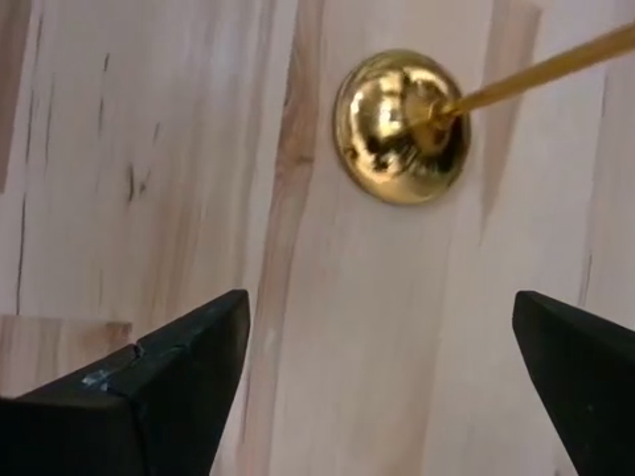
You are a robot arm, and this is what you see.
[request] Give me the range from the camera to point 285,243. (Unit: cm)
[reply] Close to 17.9 cm.
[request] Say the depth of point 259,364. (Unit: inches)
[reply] Roughly 7.0 in.
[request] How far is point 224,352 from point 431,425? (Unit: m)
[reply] The distance is about 0.155 m.
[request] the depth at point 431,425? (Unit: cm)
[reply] 20.7 cm from the camera.
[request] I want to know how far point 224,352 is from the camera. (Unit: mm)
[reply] It's 91 mm away.
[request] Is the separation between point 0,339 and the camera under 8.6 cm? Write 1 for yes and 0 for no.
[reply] 0
